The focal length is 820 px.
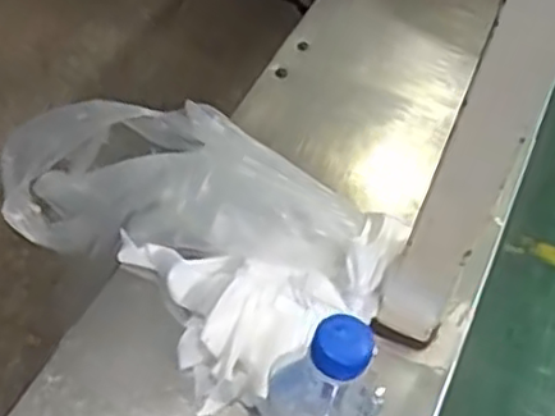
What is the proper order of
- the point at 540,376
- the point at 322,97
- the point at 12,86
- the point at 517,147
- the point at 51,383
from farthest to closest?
the point at 12,86
the point at 322,97
the point at 540,376
the point at 51,383
the point at 517,147

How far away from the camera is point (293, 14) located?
1.959m

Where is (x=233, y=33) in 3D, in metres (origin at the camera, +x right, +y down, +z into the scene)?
(-0.111, -0.434, 2.059)

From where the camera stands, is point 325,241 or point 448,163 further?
point 325,241

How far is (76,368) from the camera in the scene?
0.584 meters

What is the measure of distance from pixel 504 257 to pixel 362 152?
6.92 inches

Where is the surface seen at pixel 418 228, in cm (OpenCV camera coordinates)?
(9.3, 1.4, 55.4)

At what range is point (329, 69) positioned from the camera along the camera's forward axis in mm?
838

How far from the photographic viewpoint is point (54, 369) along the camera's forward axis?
1.909 ft

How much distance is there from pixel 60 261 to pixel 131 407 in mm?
934

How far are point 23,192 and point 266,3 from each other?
130.7 cm

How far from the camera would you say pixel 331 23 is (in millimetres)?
897

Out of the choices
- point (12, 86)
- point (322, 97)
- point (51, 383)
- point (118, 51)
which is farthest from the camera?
point (118, 51)

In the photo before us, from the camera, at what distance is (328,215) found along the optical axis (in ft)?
2.006

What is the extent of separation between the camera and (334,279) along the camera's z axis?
0.619 meters

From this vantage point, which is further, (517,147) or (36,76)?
(36,76)

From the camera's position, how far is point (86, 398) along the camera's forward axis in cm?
56.4

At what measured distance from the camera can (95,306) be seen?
629 millimetres

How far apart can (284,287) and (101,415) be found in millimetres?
164

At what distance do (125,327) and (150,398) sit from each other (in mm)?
72

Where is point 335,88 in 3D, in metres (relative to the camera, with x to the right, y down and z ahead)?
(0.057, -0.118, 0.829)

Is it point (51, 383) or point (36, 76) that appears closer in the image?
point (51, 383)

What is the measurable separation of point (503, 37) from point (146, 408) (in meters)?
0.334
